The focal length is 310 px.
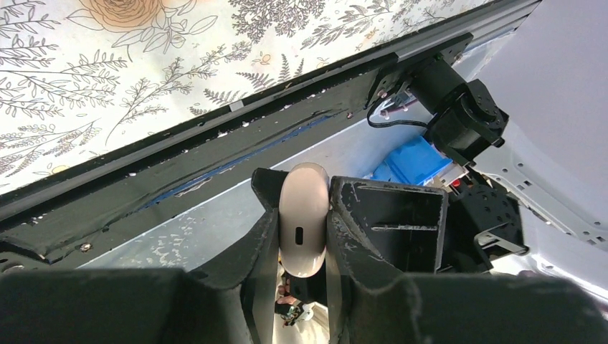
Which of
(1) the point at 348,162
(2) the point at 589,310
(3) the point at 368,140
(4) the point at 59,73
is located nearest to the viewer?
(2) the point at 589,310

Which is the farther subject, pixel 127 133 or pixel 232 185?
pixel 232 185

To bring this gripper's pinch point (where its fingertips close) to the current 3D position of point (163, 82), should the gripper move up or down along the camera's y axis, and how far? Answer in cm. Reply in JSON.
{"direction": "up", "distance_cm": 8.3}

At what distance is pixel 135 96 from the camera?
207 millimetres

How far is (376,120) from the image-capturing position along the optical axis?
1.727 ft

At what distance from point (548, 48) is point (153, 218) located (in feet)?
2.417

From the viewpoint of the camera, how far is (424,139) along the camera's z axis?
2.736 ft

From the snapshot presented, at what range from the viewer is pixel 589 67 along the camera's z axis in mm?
547

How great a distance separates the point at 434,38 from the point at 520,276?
0.453 m

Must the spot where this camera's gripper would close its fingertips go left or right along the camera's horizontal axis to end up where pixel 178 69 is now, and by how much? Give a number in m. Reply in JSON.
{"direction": "left", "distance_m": 0.085}

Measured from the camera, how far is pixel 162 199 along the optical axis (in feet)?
1.073

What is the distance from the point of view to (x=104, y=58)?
174 mm

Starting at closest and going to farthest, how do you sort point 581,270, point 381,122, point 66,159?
1. point 66,159
2. point 581,270
3. point 381,122

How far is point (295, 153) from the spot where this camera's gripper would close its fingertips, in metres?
0.299

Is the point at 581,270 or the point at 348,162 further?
the point at 348,162

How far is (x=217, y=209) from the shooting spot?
1.458 ft

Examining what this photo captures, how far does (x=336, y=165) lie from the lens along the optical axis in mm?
633

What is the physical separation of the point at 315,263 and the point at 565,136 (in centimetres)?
72.9

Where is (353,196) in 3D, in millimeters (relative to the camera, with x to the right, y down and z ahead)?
(24, 10, 151)

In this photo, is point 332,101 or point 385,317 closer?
point 385,317

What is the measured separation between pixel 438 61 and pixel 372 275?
44.9 centimetres

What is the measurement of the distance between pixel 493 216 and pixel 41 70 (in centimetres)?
35.1

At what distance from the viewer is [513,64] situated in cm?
64.5

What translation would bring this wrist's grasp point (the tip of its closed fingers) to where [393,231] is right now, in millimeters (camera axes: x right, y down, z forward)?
(53, 14, 29)

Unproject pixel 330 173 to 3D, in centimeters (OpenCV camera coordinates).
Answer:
(5.4, -0.3, 65.7)

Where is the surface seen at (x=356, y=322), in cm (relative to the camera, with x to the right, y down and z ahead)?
(1.0, 2.8, 5.8)

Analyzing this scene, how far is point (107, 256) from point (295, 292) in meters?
0.247
